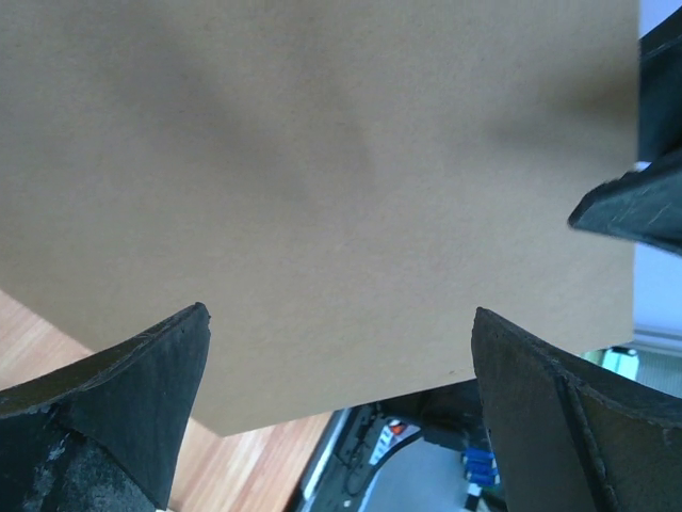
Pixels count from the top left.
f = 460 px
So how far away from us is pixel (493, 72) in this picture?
15.7 centimetres
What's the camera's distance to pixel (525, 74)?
15.7 centimetres
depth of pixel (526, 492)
10.3 centimetres
